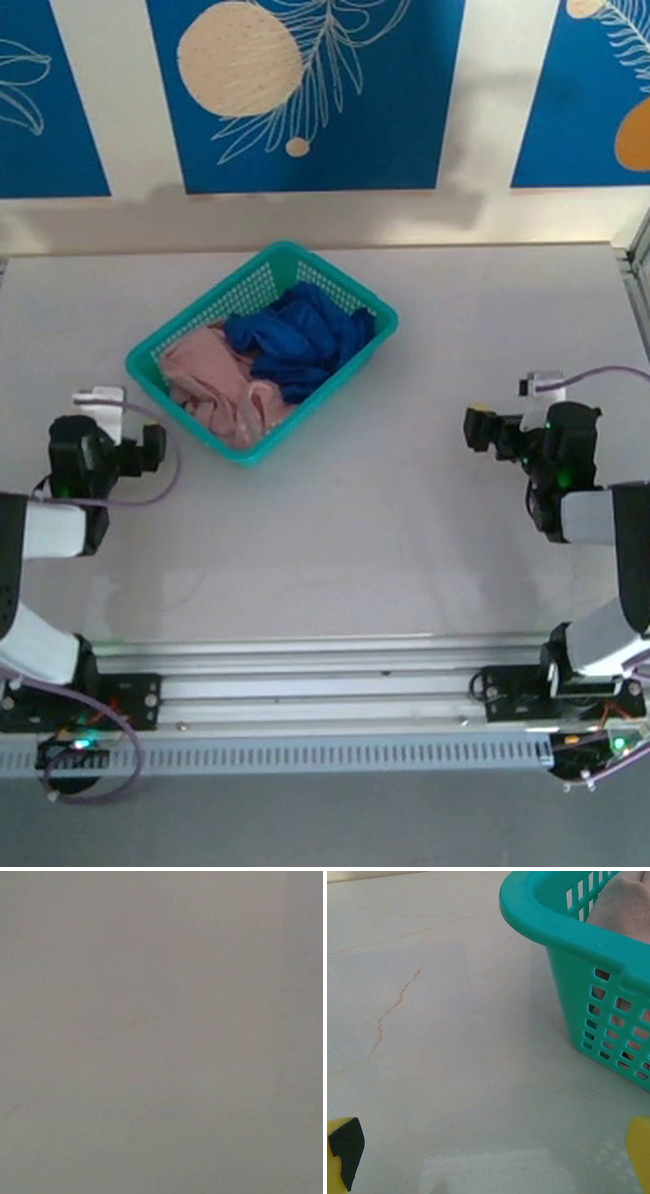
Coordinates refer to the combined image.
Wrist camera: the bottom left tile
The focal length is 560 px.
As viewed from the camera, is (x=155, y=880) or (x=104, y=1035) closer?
(x=104, y=1035)

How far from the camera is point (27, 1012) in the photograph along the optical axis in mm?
208

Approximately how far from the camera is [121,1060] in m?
0.19

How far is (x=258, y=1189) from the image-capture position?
16.1cm

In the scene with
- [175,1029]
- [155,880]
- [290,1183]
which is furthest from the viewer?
[155,880]

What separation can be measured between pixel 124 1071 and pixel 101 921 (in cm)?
7.5

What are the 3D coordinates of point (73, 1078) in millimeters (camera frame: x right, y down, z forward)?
(-30, 15, 189)

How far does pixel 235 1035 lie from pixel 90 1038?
51 millimetres

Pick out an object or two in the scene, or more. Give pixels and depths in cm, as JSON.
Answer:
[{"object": "tabletop", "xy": [148, 949], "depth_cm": 22.0}]

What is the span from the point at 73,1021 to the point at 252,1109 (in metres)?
0.07

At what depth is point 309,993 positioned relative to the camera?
198 mm

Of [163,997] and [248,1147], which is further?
[163,997]

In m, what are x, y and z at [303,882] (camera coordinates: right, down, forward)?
(0.059, -0.062, 0.231)

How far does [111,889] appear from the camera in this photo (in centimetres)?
24.4

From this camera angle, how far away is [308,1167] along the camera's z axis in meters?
0.16

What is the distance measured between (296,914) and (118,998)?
79mm

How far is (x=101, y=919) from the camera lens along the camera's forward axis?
0.23 metres

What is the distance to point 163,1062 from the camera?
0.620 ft
